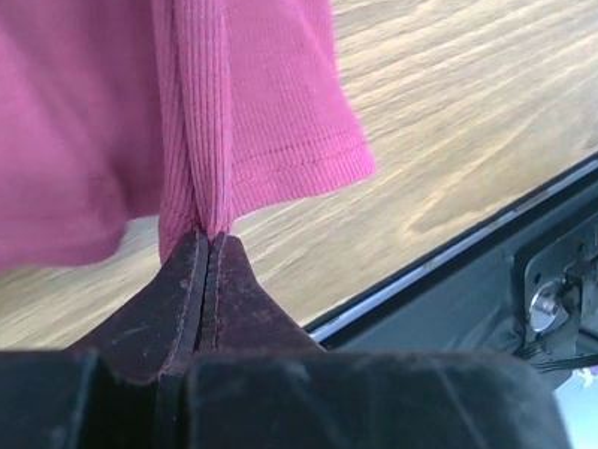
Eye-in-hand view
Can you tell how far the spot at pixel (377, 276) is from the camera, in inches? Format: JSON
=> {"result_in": 10.3}
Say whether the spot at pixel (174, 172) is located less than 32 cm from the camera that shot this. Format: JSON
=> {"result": true}
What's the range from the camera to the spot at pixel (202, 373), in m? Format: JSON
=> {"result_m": 0.035}
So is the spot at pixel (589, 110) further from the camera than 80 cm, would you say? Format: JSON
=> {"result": false}
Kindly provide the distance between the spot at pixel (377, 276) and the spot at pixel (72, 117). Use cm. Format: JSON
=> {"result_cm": 15.1}
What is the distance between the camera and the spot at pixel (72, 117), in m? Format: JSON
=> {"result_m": 0.161}
